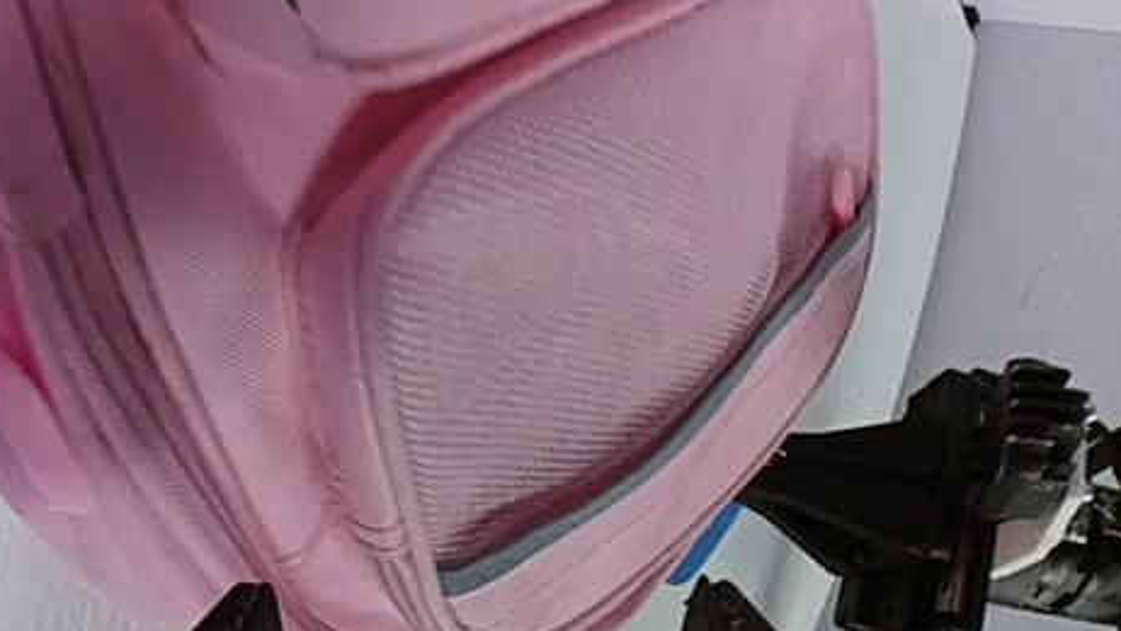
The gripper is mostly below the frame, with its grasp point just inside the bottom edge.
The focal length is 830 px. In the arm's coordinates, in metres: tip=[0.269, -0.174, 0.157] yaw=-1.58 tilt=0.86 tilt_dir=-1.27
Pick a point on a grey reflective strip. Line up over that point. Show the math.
Grey reflective strip: at (484, 571)
Where the gripper would land: (245, 456)
Gap right in the picture ~ 0.039 m
Gap up in the picture ~ -0.035 m
Picture right, in the arm's axes = (cos(yaw), sin(yaw)) = (cos(-1.58), sin(-1.58)) = (-0.009, -1.000)
Picture up, in the arm's axes = (-sin(yaw), cos(yaw)) = (1.000, -0.009)
Move = gap right * picture right + gap up * picture up = 0.039 * (-0.009, -1.000) + (-0.035) * (1.000, -0.009) = (-0.035, -0.039) m
Target = tip + move = (0.269, -0.174) + (-0.035, -0.039) = (0.234, -0.213) m
Length of the move = sqrt((-0.035)**2 + (-0.039)**2) = 0.052 m
Lined up before the move (within 0.02 m)? 0.052 >= 0.02, so no
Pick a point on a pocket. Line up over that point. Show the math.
Pocket: at (539, 285)
Where the gripper would land: (245, 456)
Gap right in the picture ~ 0.055 m
Gap up in the picture ~ 0.023 m
Picture right, in the arm's axes = (cos(yaw), sin(yaw)) = (cos(-1.58), sin(-1.58)) = (-0.009, -1.000)
Picture up, in the arm's axes = (-sin(yaw), cos(yaw)) = (1.000, -0.009)
Move = gap right * picture right + gap up * picture up = 0.055 * (-0.009, -1.000) + 0.023 * (1.000, -0.009) = (0.023, -0.055) m
Target = tip + move = (0.269, -0.174) + (0.023, -0.055) = (0.292, -0.229) m
Length of the move = sqrt(0.023**2 + (-0.055)**2) = 0.060 m
Lined up before the move (within 0.02 m)? 0.060 >= 0.02, so no
